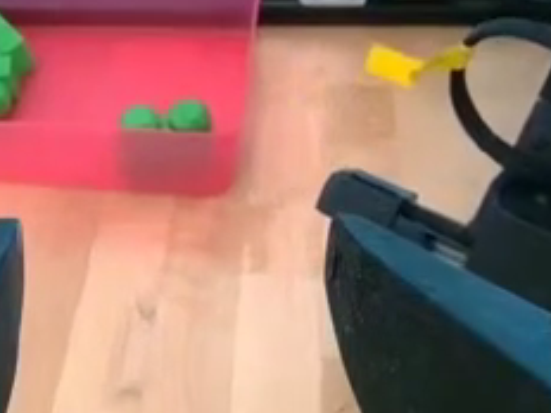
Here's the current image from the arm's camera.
| the pink tray at (x=48, y=136) range from camera | 18.1 inches |
| distance between the surface at (x=108, y=77) and the table at (x=122, y=267) | 6.7 inches |
| Euclidean the pink tray at (x=48, y=136)–the surface at (x=160, y=15) | 7.1 inches |
| camera range to the table at (x=122, y=267) | 18.4 inches |
| camera-to-surface at (x=141, y=112) distance | 19.5 inches |
| the surface at (x=333, y=288) observed depth | 4.3 inches |
